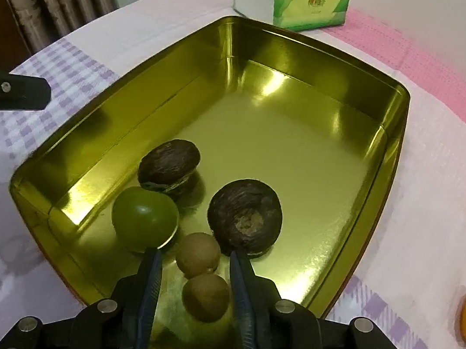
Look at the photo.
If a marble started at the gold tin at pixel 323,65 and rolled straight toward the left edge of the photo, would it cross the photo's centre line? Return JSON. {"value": "yes"}
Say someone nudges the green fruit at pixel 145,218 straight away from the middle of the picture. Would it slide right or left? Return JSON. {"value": "left"}
